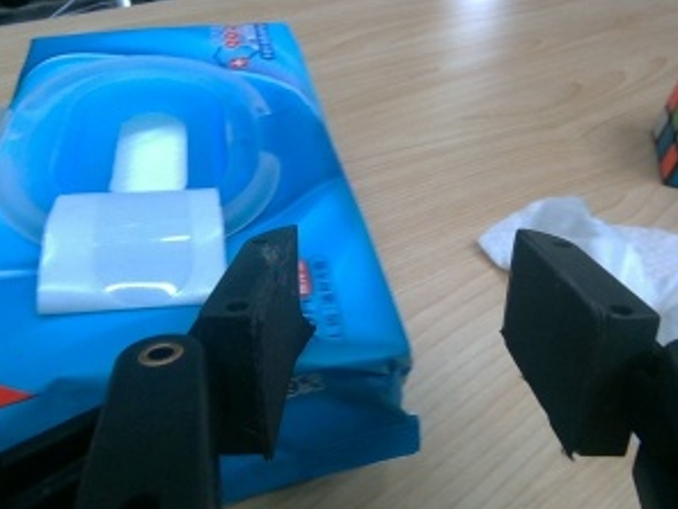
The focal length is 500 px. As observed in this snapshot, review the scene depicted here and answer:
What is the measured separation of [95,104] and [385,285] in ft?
0.403

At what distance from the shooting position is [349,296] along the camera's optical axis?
0.125m

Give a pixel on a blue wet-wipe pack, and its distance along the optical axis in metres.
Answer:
[159, 207], 0.132 metres

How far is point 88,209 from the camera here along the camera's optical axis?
13.1 cm

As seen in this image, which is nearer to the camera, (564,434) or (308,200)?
(564,434)

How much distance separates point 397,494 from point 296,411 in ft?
0.190

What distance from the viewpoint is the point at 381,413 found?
0.409ft

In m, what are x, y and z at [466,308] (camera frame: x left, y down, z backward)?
(-0.052, 0.022, -0.201)

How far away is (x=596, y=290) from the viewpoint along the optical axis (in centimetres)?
7.5

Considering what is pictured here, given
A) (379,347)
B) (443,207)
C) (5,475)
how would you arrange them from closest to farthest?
(5,475)
(379,347)
(443,207)

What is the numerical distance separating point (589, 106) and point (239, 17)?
0.869ft

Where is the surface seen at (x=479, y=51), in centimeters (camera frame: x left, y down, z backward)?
(-10.3, -14.8, -35.5)

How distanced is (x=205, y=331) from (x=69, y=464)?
2.3cm

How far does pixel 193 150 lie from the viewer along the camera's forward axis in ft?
0.539

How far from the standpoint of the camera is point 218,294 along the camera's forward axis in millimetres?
79

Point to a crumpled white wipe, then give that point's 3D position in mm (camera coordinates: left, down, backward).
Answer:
(676, 276), at (-145, 9, -206)

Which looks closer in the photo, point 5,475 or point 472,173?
point 5,475

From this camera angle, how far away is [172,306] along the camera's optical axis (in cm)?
12.0

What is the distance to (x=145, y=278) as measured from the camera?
12.1cm
